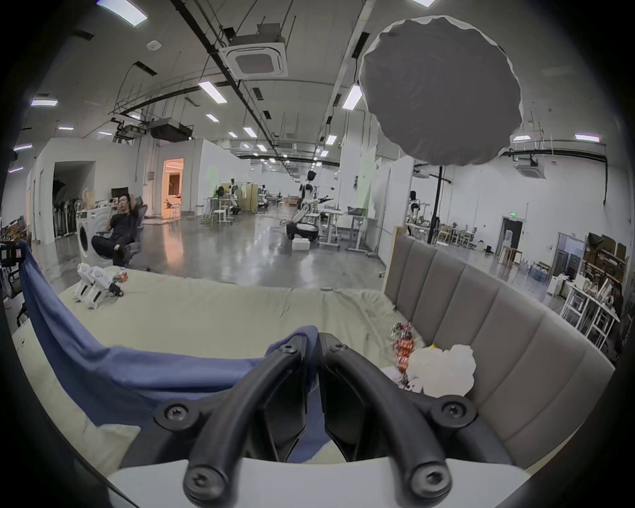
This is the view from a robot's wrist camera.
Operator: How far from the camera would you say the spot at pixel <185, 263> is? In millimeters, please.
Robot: 2307 millimeters
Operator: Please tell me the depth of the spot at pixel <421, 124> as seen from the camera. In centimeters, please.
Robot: 70.3 centimeters
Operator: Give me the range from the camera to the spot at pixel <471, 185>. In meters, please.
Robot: 5.248 meters
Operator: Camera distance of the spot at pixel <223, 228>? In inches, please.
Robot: 181.4 inches
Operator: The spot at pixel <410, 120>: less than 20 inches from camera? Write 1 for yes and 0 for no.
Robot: 0
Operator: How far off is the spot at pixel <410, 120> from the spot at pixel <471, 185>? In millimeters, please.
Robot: 7258 millimeters
